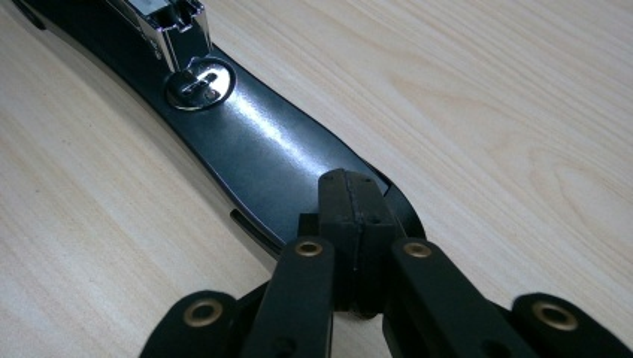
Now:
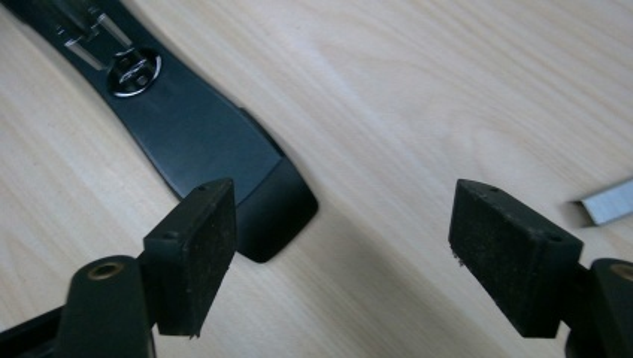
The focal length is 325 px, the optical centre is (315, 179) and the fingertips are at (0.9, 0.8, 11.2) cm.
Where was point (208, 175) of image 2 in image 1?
[303, 206]
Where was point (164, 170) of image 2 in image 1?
[243, 198]
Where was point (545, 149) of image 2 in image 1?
[623, 187]
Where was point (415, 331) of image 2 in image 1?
out of view
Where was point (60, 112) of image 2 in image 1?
[81, 128]
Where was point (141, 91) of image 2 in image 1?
[207, 106]
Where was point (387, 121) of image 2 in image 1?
[471, 154]
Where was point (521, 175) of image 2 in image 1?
[612, 212]
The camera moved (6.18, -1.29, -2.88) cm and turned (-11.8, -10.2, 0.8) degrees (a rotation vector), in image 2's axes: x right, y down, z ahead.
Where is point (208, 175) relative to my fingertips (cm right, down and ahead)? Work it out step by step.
Same point in image 1: (303, 206)
Lens distortion: small
Corrected for the turn = (303, 206) rotated by (11.8, 10.2, -0.8) degrees = (361, 138)
Disparity in x = 361 - 208 = 153 px
Pixels from centre = 361 - 315 = 46 px
Depth = (focal length * move right - pixels from centre * move ahead) / disparity = (325 * 6.18 - 46 * (-2.88)) / 153 = (2008.5 - (-132.48)) / 153 = 2140.98 / 153 = 14.0 cm
Right of the camera = (x - centre x) * depth / focal length = (208 - 315) * 14.0 / 325 = -4.6 cm
Down from the camera = (y - centre y) * depth / focal length = (175 - 179) * 14.0 / 325 = -0.2 cm
From the fingertips = (right, down, depth) - fingertips = (-4.6, -0.2, 14.0) - (0.9, 0.8, 11.2) = (-5.5, -1.0, 2.8) cm
Is that point where the fingertips would close? no
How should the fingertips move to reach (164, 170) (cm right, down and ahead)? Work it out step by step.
Same point in image 1: (243, 198)
Lens distortion: small
Corrected for the turn = (243, 198) rotated by (11.8, 10.2, -0.8) degrees = (302, 131)
Disparity in x = 302 - 164 = 138 px
Pixels from centre = 302 - 315 = -13 px
Depth = (focal length * move right - pixels from centre * move ahead) / disparity = (325 * 6.18 - (-13) * (-2.88)) / 138 = (2008.5 - 37.44) / 138 = 1971.06 / 138 = 14.3 cm
Right of the camera = (x - centre x) * depth / focal length = (164 - 315) * 14.3 / 325 = -6.6 cm
Down from the camera = (y - centre y) * depth / focal length = (170 - 179) * 14.3 / 325 = -0.4 cm
From the fingertips = (right, down, depth) - fingertips = (-6.6, -0.4, 14.3) - (0.9, 0.8, 11.2) = (-7.5, -1.2, 3.1) cm
Is that point where the fingertips would close? no
